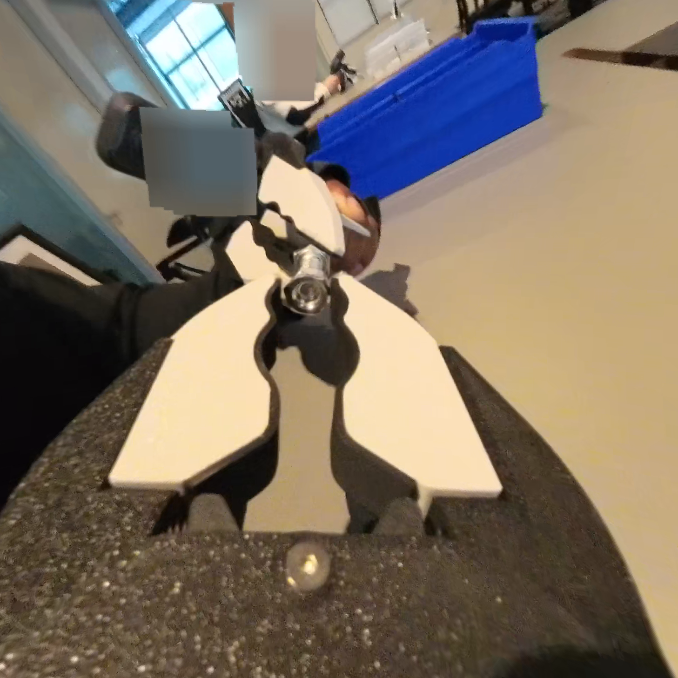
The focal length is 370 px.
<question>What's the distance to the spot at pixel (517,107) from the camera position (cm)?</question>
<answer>43</answer>
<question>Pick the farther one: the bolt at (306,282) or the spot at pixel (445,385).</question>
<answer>bolt at (306,282)</answer>
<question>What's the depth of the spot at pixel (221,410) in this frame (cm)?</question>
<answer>7</answer>
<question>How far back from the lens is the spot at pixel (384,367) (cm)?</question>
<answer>9</answer>
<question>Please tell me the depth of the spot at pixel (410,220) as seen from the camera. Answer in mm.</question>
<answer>426</answer>
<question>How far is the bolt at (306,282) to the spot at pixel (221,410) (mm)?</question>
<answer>78</answer>
